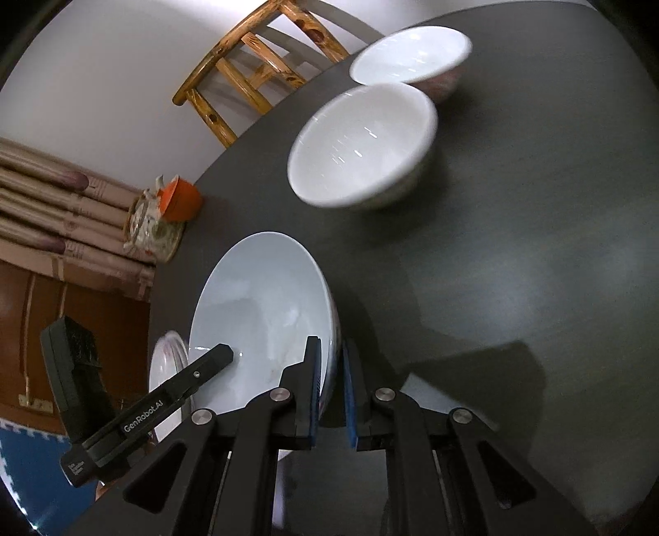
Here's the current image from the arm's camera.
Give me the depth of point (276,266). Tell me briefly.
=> Depth: 17.3cm.
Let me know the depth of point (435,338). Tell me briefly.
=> 14.1cm.
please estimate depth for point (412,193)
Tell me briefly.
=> 17.3cm.
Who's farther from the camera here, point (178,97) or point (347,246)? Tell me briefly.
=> point (178,97)
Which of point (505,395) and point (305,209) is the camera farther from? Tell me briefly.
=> Point (305,209), I'd say.
